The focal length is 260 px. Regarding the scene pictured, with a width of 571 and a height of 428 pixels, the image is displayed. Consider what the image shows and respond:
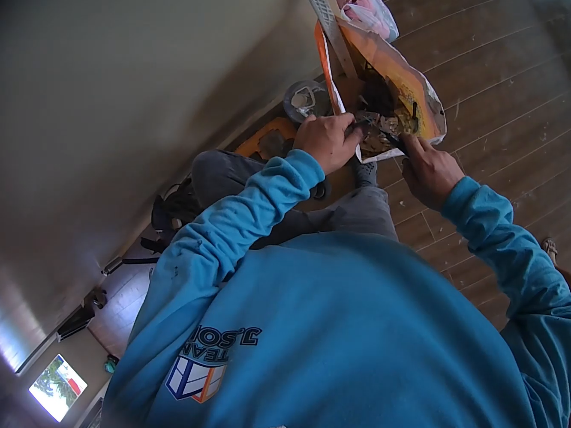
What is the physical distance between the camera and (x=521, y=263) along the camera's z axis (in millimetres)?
224

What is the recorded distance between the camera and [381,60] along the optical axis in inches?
24.17

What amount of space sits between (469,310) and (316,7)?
628 mm

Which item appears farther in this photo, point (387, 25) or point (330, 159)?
point (387, 25)

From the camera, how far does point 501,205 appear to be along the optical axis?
0.265 m

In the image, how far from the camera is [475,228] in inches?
10.85

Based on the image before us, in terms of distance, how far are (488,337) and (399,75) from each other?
0.682 meters

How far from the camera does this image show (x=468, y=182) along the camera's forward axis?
30.1cm

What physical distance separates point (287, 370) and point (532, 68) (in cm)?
167.9

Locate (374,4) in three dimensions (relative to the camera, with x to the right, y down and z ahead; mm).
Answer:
(303, -812, 725)

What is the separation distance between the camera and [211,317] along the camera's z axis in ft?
0.793

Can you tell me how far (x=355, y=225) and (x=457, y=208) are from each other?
29.0 cm

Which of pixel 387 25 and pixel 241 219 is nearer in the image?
pixel 241 219

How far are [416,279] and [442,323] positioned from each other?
0.275 ft

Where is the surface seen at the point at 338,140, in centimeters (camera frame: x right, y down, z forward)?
(7.3, -10.3, 35.5)

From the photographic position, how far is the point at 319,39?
1.650 ft

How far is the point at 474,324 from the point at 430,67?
46.62 inches

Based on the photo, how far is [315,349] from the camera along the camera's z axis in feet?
0.649

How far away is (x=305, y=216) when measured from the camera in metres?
0.621

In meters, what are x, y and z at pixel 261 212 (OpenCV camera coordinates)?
(-0.031, -0.002, 0.337)
